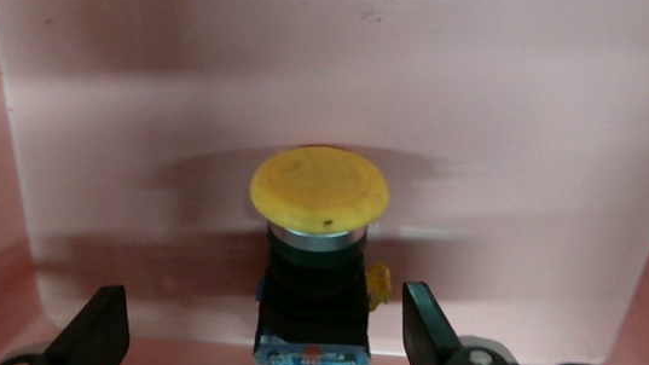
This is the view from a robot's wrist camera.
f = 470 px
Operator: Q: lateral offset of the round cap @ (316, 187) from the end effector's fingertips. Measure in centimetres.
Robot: right by 1.6cm
